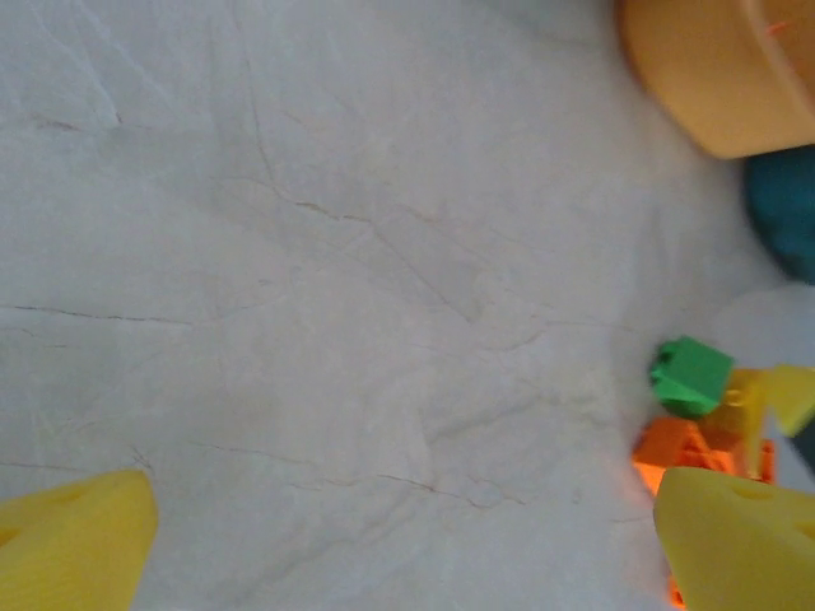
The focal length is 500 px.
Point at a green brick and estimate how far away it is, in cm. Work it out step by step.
Pixel: (689, 372)
Edges: (674, 413), (702, 342)
Apparent size = √((702 − 674)² + (413 − 342)²) = 76 px
True size ≈ 4.2 cm
Distance = focal length × true size ÷ apparent size = 500 × 4.2 ÷ 76 = 27.6 cm
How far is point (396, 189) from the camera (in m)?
0.188
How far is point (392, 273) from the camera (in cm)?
18.5
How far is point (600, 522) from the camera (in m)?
0.245
